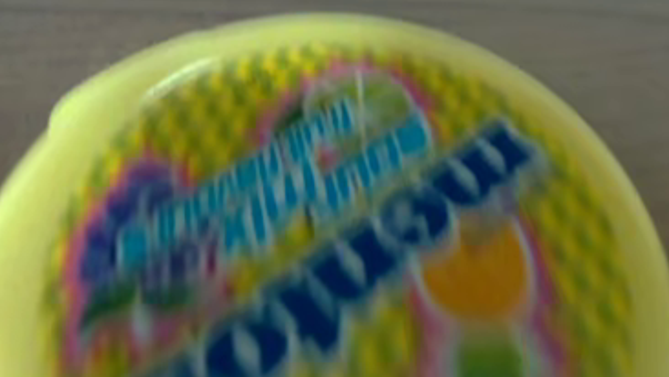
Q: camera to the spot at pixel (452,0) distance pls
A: 20.0 cm
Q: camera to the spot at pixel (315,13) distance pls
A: 19.4 cm
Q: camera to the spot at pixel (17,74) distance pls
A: 17.6 cm
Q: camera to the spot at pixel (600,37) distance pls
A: 19.1 cm
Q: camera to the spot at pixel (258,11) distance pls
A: 19.3 cm
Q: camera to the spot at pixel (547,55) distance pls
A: 18.5 cm
